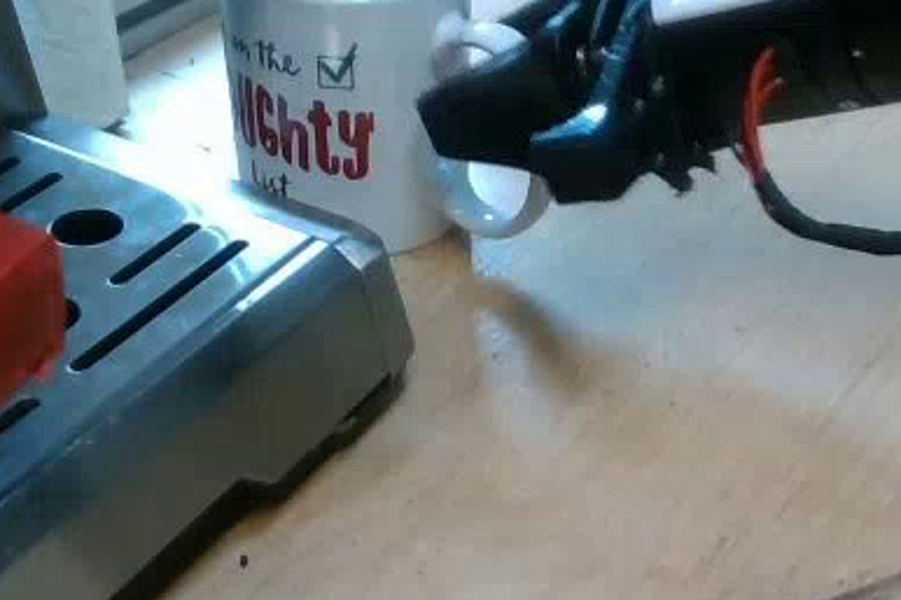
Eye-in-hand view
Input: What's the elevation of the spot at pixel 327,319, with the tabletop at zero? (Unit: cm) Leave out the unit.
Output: 4.7
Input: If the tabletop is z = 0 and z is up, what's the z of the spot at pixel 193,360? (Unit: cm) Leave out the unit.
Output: 5.7
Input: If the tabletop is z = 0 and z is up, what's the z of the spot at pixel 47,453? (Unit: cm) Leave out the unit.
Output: 5.7
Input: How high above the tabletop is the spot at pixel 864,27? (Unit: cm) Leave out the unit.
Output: 12.9
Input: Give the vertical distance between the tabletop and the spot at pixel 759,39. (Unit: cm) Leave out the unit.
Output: 11.9
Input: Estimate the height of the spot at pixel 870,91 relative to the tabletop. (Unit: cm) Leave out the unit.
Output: 11.0
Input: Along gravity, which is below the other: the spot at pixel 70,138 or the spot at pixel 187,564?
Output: spot at pixel 187,564
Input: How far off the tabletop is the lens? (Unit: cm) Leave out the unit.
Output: 27.7
